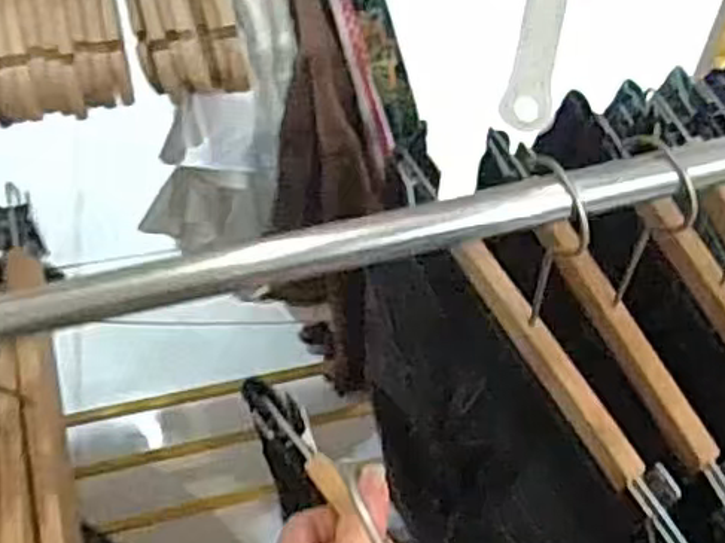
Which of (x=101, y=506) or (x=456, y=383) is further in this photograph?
(x=101, y=506)

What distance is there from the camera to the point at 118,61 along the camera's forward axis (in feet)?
2.354

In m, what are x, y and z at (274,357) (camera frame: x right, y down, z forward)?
(-0.154, 0.153, 1.638)

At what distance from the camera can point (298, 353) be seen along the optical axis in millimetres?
1640

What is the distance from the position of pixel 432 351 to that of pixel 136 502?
41.13 inches

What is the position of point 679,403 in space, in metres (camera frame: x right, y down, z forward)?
(0.177, 0.074, 0.485)

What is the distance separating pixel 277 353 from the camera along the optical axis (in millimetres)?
1636

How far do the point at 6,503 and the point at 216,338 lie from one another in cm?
113.7

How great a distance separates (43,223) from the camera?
1.678m

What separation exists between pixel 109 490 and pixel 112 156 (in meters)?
0.605

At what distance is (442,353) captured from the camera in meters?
0.633

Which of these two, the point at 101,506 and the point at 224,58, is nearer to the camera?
the point at 224,58

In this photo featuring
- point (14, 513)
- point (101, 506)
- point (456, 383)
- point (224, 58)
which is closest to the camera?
point (14, 513)

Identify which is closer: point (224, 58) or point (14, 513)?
point (14, 513)

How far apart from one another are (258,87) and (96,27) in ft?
0.448

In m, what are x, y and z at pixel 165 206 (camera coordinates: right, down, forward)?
(-0.194, -0.067, 0.914)

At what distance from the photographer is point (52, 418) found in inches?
20.93

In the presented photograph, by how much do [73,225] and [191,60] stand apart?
1.087 metres

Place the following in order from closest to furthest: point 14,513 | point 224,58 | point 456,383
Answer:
1. point 14,513
2. point 456,383
3. point 224,58

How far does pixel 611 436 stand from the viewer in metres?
0.480

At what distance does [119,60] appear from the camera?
2.356ft

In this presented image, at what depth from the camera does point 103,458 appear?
60.49 inches
